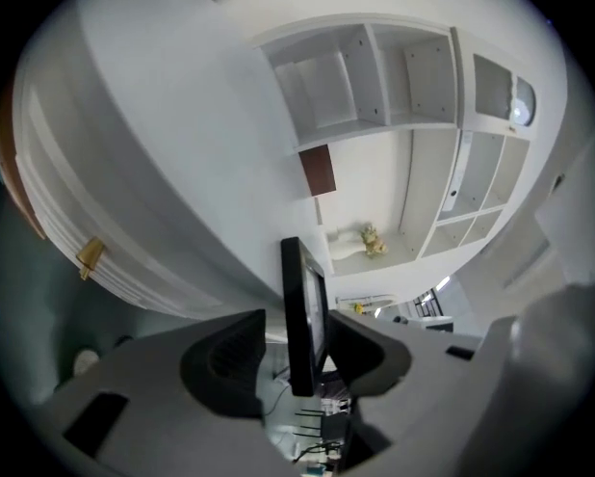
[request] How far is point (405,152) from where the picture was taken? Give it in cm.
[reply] Estimated at 51.0cm.
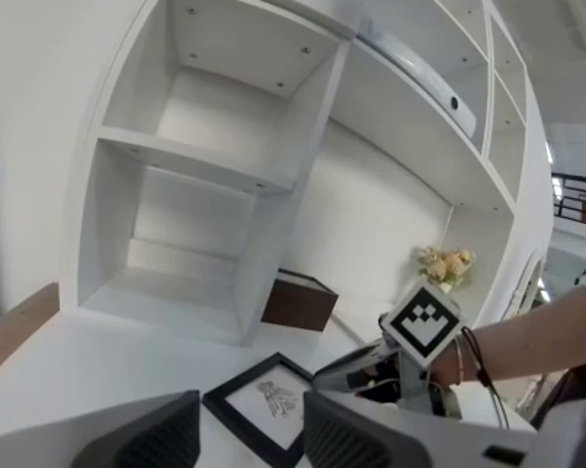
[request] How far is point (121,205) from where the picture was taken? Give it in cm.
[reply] Estimated at 32.9cm.
